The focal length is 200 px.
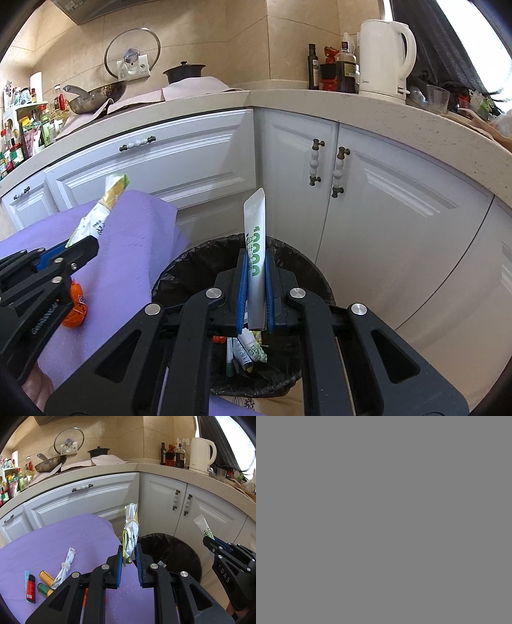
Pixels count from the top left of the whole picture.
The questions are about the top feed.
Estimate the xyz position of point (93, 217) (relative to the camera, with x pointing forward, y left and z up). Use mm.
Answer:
(123, 138, -9)

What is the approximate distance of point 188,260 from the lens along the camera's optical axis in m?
0.326

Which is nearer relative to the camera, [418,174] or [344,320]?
[344,320]

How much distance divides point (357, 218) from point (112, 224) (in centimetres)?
48.6

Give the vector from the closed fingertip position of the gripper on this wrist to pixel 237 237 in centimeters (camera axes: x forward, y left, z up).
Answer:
(22.7, 3.6, -2.0)

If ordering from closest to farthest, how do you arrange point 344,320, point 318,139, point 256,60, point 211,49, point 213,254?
point 344,320, point 213,254, point 318,139, point 256,60, point 211,49

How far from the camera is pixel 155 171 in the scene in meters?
0.561

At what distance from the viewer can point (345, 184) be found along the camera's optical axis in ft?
1.311

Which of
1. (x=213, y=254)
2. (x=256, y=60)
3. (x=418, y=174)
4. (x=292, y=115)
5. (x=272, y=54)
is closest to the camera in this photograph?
(x=418, y=174)

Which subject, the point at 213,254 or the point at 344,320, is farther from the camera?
the point at 213,254

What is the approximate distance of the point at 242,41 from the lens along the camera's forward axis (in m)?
0.740

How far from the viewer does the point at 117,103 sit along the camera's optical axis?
494 mm

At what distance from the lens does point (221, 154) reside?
2.103ft

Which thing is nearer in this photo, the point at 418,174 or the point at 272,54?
the point at 418,174

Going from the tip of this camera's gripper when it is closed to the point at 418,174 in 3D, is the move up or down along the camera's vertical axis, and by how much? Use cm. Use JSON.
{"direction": "up", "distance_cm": 8.8}

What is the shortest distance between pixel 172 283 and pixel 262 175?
0.555 meters

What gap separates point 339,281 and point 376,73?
589 millimetres

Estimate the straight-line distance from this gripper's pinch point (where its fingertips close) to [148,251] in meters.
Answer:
0.183

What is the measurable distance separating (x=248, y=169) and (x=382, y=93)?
0.527 meters

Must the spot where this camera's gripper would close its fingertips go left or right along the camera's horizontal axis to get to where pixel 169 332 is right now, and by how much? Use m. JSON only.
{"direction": "left", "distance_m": 0.035}

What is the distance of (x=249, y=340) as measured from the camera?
289 millimetres

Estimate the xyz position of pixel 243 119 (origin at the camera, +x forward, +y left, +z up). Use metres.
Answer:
(0.611, 0.043, 0.291)

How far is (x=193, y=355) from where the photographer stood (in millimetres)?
44

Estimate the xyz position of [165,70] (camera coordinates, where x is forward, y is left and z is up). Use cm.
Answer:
(82.7, 51.1, 77.1)

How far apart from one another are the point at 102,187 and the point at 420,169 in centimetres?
79.6

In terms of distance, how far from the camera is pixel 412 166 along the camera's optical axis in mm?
239

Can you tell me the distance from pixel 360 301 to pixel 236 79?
115.8 centimetres
